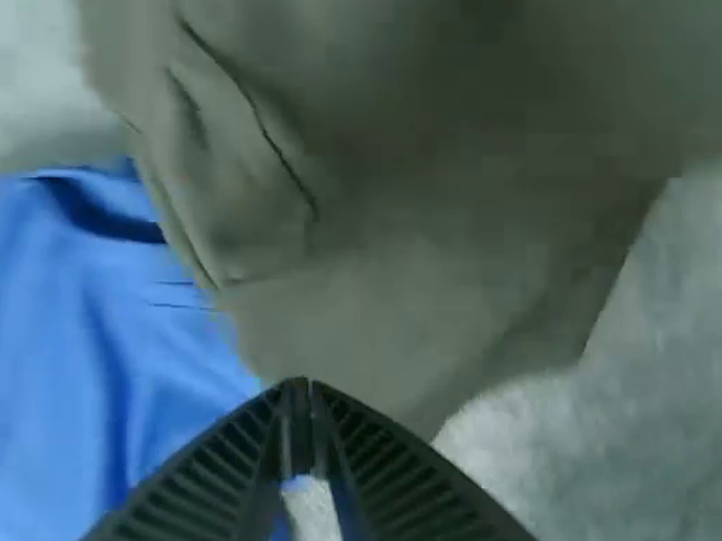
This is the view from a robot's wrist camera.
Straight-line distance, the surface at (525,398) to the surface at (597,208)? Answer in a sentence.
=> Taking depth into account, the surface at (525,398) and the surface at (597,208) are 6.9cm apart.
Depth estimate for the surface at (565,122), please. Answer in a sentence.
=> The z-distance from the camera to the surface at (565,122) is 21.0cm.
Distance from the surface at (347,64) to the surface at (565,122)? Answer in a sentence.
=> The surface at (565,122) and the surface at (347,64) sit about 7.5cm from each other.
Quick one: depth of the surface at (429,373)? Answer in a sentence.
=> The surface at (429,373) appears at a camera distance of 20.6cm.
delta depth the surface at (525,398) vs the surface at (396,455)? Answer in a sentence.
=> The surface at (525,398) sits deeper in the scene than the surface at (396,455), by 11.5cm.
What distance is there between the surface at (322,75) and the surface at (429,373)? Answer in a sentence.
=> Measured in 3D, the distance from the surface at (322,75) to the surface at (429,373) is 10.5cm.
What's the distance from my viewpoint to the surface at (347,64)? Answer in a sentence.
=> The distance between the lens and the surface at (347,64) is 21.1cm.
